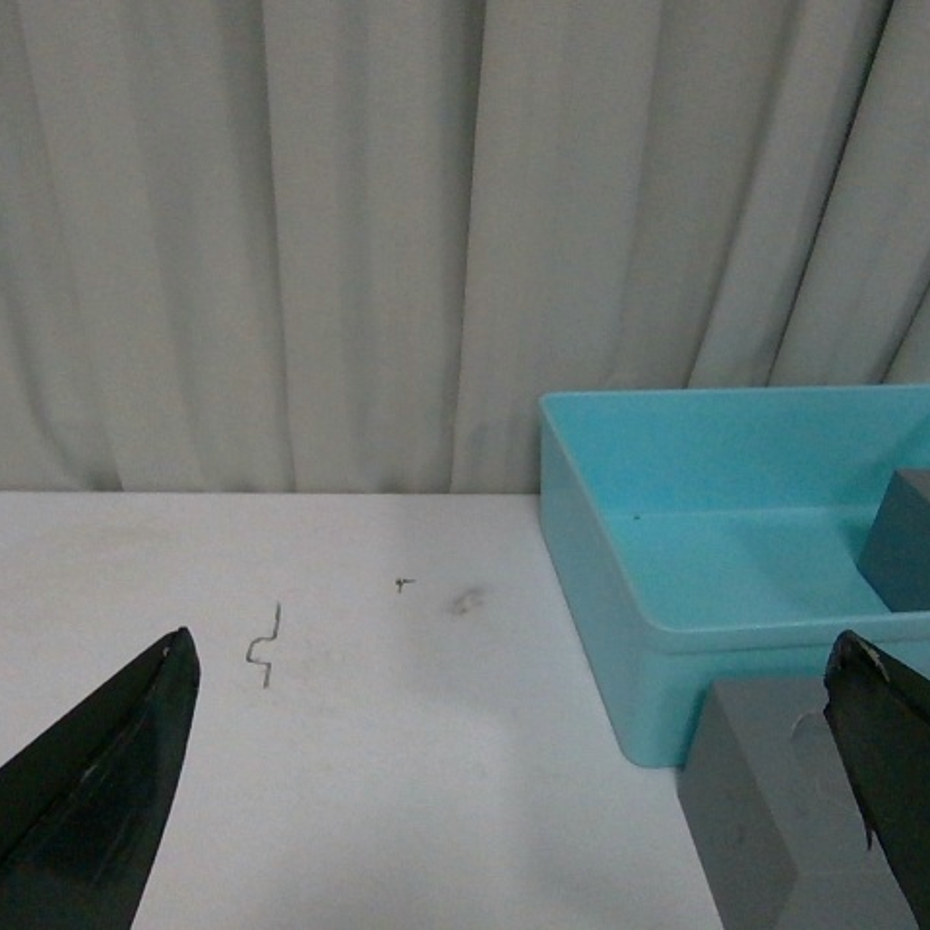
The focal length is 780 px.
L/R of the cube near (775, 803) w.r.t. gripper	Right.
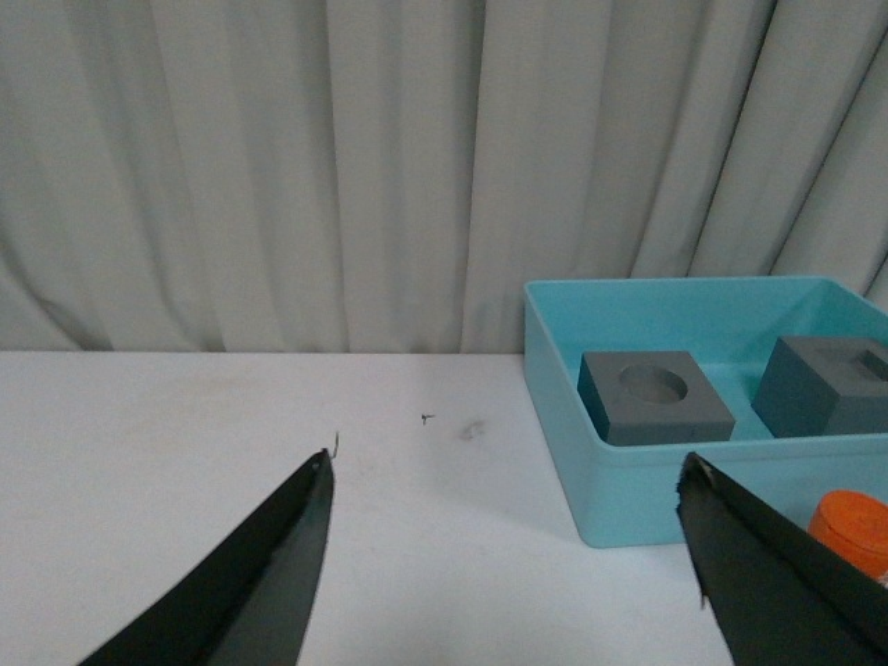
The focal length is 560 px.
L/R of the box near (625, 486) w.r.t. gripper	Right.
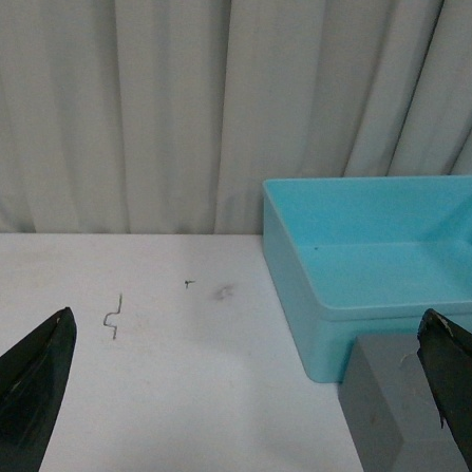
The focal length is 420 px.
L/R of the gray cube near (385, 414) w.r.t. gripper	Right.
